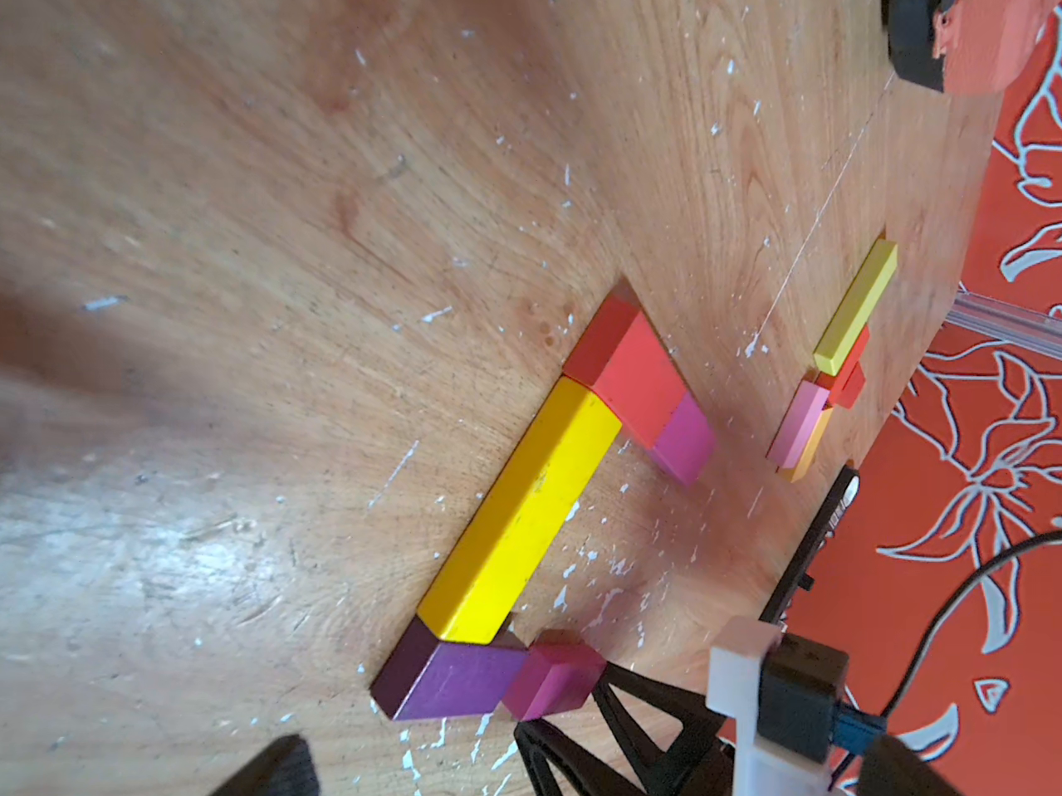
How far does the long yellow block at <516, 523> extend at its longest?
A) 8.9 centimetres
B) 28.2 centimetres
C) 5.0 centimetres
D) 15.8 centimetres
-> A) 8.9 centimetres
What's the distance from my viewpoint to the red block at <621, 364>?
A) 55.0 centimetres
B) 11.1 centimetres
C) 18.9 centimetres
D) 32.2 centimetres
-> C) 18.9 centimetres
